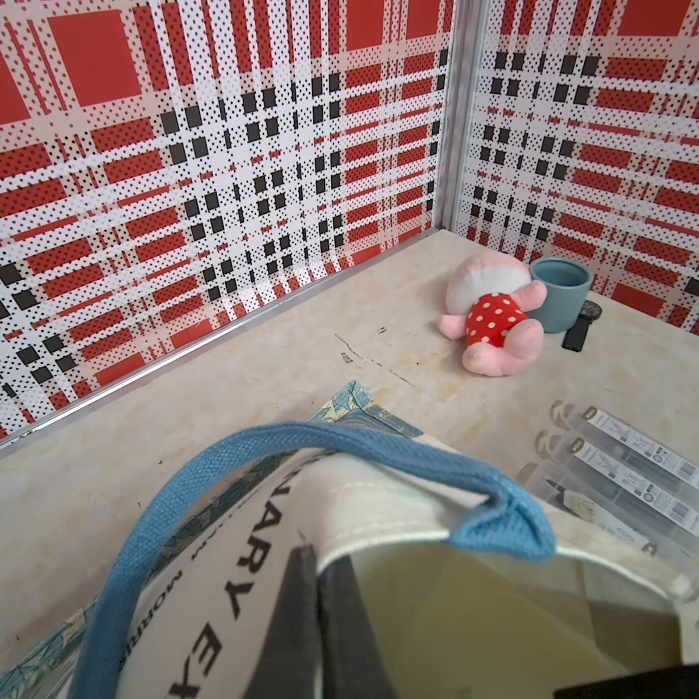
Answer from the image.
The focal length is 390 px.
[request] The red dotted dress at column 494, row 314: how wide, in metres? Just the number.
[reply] 0.071
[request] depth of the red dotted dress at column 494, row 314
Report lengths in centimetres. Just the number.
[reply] 48.8
